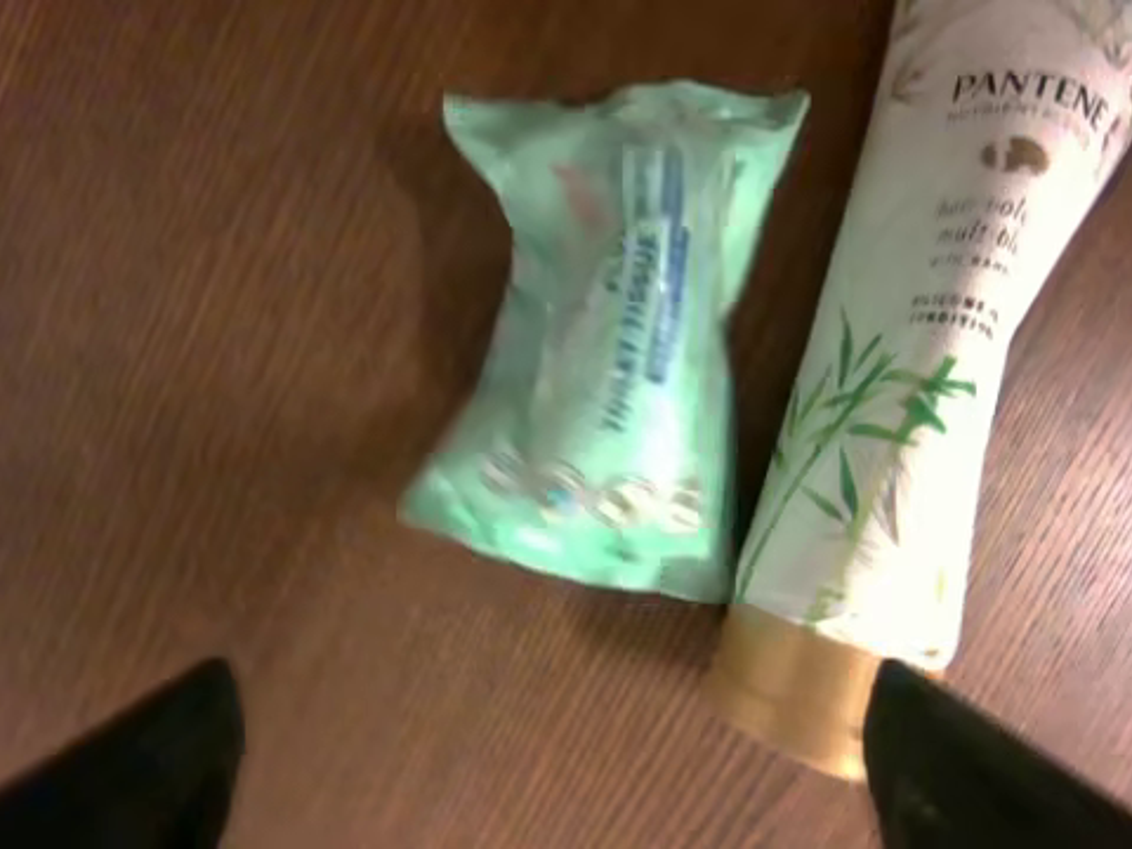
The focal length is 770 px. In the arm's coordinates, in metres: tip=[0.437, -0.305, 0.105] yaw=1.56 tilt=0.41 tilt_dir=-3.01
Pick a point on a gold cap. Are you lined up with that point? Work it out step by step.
Gold cap: pixel (798, 687)
Where the gripper would land: (562, 574)
Gap right in the image ≈ 0.050 m
Gap up in the image ≈ -0.022 m
Image right, in the arm's axes = (cos(yaw), sin(yaw)) = (cos(1.56), sin(1.56)) = (0.011, 1.000)
Image up, in the arm's axes = (-sin(yaw), cos(yaw)) = (-1.000, 0.011)
Move = gap right · image right + gap up · image up = 0.050 · (0.011, 1.000) + (-0.022) · (-1.000, 0.011) = (0.023, 0.050) m
Goal = tip + move = (0.437, -0.305) + (0.023, 0.050) = (0.460, -0.255) m
Distance to move = √(0.023² + 0.050²) = 0.055 m
Lined up (within 0.02 m)? 0.055 ≥ 0.02, so no
